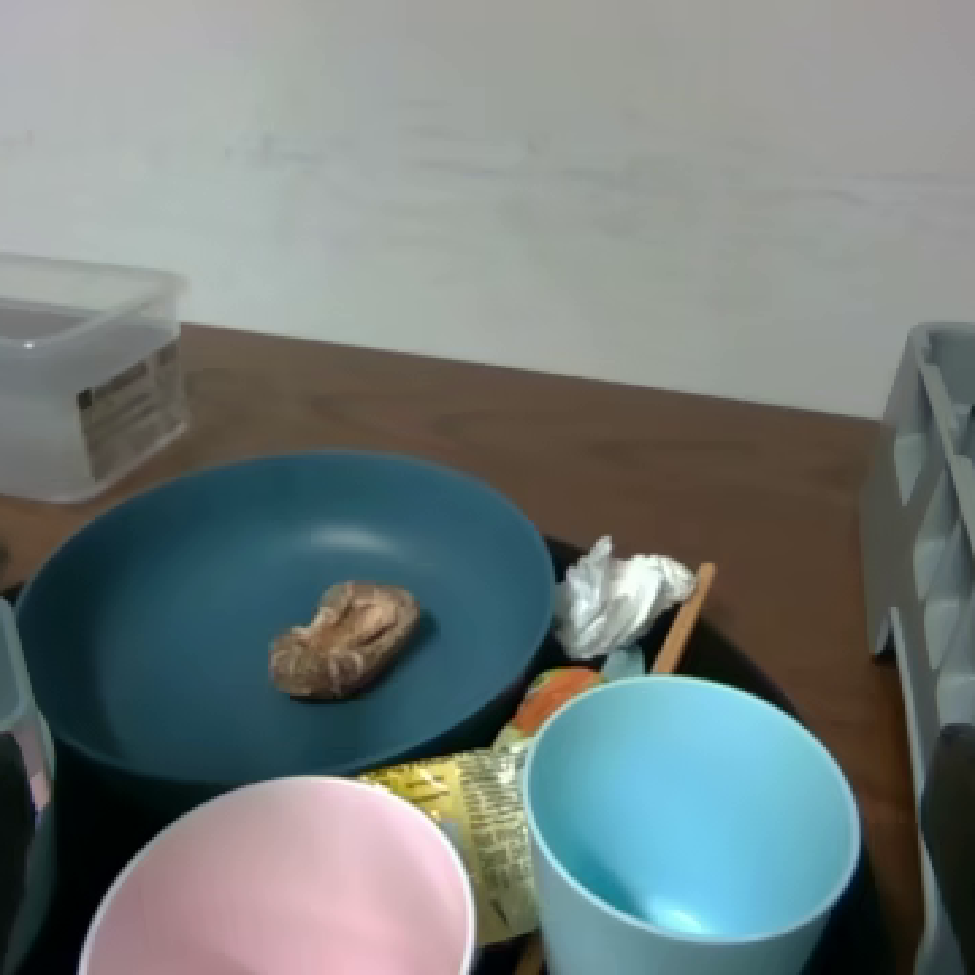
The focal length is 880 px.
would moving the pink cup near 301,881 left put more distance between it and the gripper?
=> yep
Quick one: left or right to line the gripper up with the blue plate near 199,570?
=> left
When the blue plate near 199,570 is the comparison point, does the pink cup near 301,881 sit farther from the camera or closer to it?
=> closer
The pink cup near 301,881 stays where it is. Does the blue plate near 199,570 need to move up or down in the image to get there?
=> down
